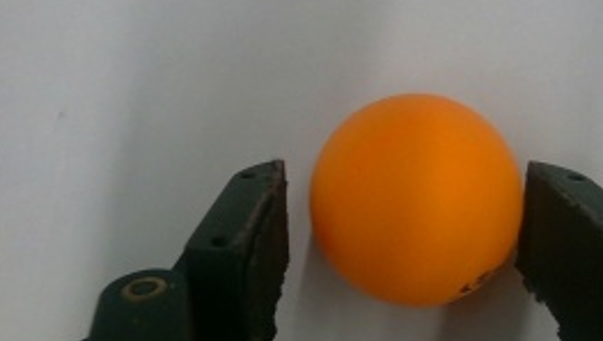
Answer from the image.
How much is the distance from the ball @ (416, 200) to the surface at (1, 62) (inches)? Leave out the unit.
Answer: 5.3
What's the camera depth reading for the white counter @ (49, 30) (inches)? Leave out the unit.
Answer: 5.9
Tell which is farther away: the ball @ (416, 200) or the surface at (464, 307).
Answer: surface at (464, 307)
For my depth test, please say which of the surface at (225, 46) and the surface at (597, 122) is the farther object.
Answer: surface at (225, 46)
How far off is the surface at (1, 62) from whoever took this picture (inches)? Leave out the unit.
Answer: 6.0
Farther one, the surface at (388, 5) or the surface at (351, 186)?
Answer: surface at (388, 5)
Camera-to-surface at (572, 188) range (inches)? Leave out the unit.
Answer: 3.0
